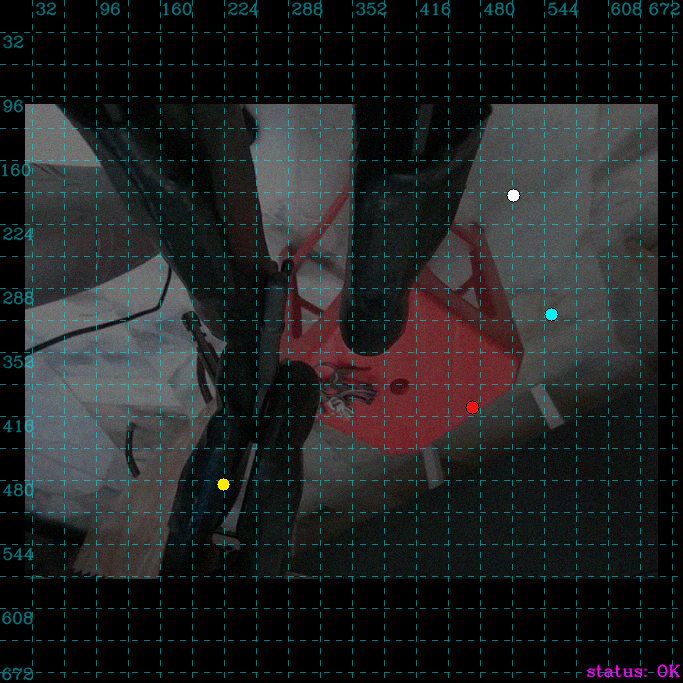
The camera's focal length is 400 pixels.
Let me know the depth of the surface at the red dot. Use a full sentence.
The camera sees the surface at the red dot at a depth of 58.9 cm.

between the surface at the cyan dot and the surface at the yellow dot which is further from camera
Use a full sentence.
Seen from the camera, of the surface at the cyan dot and the surface at the yellow dot the further one is the surface at the cyan dot.

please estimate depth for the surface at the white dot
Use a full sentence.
Measured from the camera, the surface at the white dot is 83.9 cm away.

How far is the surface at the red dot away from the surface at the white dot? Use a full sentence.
Measured point to point, the surface at the red dot and the surface at the white dot are 50.8 cm apart.

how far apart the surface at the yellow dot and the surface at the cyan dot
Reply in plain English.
Straight-line distance, the surface at the yellow dot to the surface at the cyan dot: 108.3 cm.

